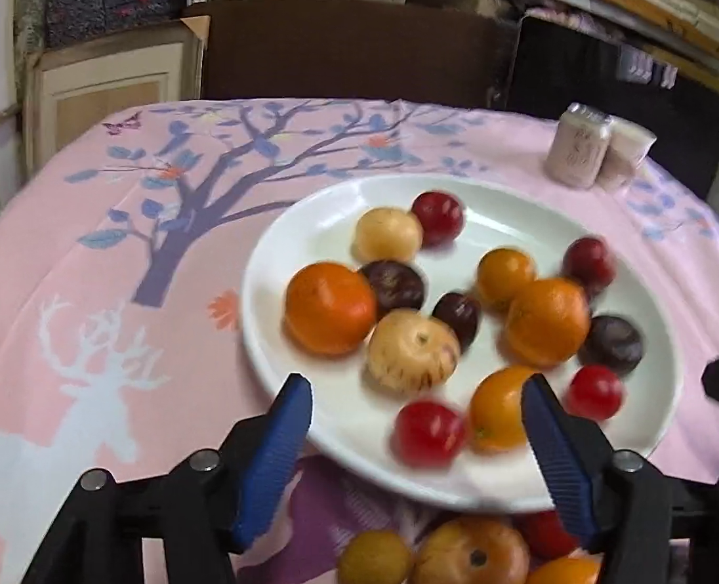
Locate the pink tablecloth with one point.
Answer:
(61, 375)

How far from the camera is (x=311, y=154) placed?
0.40 metres

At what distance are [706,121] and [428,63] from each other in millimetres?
1054

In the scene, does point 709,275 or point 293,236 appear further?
point 709,275

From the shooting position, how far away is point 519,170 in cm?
42.7

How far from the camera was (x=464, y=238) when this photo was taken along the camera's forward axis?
293 mm

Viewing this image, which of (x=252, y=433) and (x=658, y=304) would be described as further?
(x=658, y=304)

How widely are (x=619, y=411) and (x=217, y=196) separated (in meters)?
0.33

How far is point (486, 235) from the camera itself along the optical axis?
296 millimetres

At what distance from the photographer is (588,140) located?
0.37 meters

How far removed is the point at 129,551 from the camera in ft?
0.21

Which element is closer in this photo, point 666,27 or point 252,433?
point 252,433

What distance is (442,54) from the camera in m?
0.98

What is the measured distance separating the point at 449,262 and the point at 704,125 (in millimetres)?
1471

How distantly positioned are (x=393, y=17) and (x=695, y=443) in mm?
1132

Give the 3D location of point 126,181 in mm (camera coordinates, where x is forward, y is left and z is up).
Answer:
(341, 233, 105)

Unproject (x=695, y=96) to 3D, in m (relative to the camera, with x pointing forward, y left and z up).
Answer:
(0.904, -1.130, 0.681)

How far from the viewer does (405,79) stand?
1.02m
